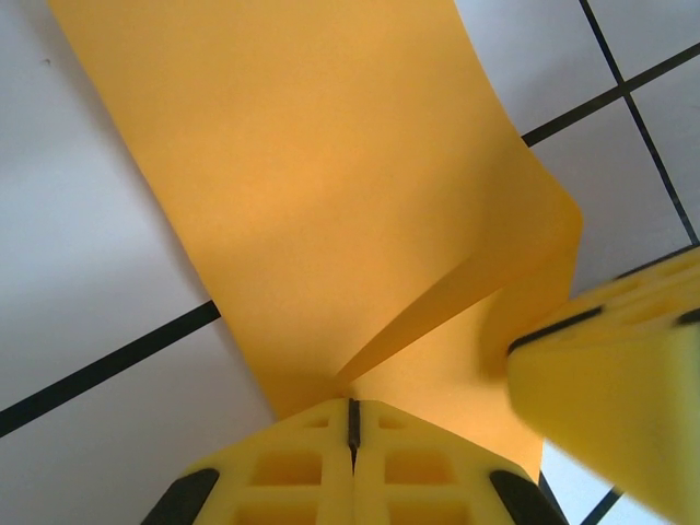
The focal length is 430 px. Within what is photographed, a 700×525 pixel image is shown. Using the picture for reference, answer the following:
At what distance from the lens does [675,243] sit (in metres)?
0.145

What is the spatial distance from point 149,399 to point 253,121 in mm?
61

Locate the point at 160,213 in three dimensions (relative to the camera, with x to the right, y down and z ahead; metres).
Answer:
(-0.038, -0.010, 0.087)

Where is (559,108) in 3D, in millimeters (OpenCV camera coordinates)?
(65, -48, 132)

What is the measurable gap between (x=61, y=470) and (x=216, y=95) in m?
0.078

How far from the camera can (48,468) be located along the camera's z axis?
0.076 m

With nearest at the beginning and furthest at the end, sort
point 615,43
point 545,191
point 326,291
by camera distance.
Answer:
1. point 326,291
2. point 545,191
3. point 615,43

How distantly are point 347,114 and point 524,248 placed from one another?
60mm

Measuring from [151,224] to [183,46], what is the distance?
1.51 inches

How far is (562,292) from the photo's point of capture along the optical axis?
12.1 centimetres

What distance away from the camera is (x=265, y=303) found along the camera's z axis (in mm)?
92

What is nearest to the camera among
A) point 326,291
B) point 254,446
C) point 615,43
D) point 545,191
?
point 254,446

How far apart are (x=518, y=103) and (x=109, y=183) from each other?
110mm

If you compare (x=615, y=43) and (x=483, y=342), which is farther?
(x=615, y=43)

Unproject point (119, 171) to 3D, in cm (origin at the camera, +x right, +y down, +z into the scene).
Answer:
(-4.5, -1.9, 8.5)

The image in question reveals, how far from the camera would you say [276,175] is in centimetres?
9.5

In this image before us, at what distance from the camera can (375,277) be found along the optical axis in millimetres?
101

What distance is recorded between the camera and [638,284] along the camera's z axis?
0.099m

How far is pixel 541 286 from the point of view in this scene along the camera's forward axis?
0.118 m

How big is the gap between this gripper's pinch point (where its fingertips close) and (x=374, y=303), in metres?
0.026

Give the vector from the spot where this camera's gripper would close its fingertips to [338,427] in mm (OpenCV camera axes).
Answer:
(-3, -5, -16)

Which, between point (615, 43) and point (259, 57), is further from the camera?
point (615, 43)

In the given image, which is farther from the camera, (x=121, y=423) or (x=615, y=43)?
(x=615, y=43)

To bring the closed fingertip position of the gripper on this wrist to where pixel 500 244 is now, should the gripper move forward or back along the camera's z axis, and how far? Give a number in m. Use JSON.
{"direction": "forward", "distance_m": 0.022}

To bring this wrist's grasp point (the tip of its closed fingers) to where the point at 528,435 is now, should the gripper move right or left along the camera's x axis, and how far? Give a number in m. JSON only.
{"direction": "right", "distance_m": 0.045}

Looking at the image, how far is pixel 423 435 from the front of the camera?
2.92 inches
